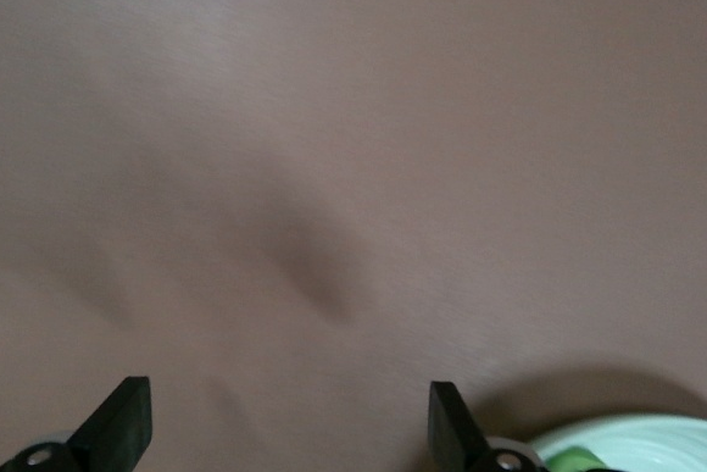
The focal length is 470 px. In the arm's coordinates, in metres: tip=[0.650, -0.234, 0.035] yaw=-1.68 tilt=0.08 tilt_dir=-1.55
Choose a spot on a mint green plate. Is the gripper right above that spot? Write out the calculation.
Mint green plate: at (660, 448)
Where the gripper would land: (289, 362)
Gap right in the picture ≈ 0.163 m
Gap up in the picture ≈ -0.044 m
Picture right, in the arm's axes = (cos(yaw), sin(yaw)) = (cos(-1.68), sin(-1.68)) = (-0.109, -0.994)
Picture up, in the arm's axes = (-sin(yaw), cos(yaw)) = (0.994, -0.109)
Move = gap right × picture right + gap up × picture up = 0.163 × (-0.109, -0.994) + (-0.044) × (0.994, -0.109) = (-0.062, -0.157) m
Target = tip + move = (0.650, -0.234) + (-0.062, -0.157) = (0.588, -0.391) m
Distance to move = √((-0.062)² + (-0.157)²) = 0.169 m
Lined up (within 0.02 m)? 0.169 ≥ 0.02, so no
